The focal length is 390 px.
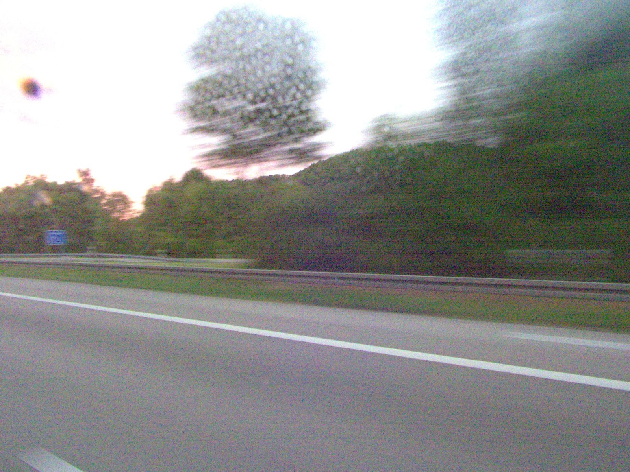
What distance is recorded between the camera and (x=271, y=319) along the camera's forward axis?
793 centimetres

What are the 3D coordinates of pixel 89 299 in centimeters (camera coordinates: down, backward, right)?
(173, -1093, -631)

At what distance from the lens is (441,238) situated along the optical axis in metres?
12.2

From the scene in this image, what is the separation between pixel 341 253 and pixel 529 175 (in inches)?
258

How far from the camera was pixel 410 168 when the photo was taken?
503 inches

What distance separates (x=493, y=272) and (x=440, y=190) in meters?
3.13

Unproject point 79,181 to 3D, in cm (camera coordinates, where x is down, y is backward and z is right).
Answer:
(-866, -6560, -3923)

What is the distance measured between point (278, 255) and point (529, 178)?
9.57 m

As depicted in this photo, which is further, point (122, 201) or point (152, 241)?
point (122, 201)

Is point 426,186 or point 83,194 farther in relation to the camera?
point 83,194

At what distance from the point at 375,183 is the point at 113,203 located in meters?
48.2

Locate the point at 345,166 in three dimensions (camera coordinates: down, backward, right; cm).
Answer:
(-245, -1420, 114)

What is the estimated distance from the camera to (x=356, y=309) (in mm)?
9125

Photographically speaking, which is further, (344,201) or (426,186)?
(344,201)

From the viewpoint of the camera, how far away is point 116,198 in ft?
175

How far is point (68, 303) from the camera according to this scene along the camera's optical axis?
10382 millimetres

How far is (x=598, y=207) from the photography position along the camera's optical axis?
426 inches

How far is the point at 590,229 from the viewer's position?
1016 centimetres

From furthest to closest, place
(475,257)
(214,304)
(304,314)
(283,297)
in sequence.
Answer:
(475,257) → (283,297) → (214,304) → (304,314)

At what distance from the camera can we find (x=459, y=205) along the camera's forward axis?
1204cm

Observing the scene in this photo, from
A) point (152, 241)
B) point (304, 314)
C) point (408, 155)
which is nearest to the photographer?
point (304, 314)

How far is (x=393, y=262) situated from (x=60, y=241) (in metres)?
53.2

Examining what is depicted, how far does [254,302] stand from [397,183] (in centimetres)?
651
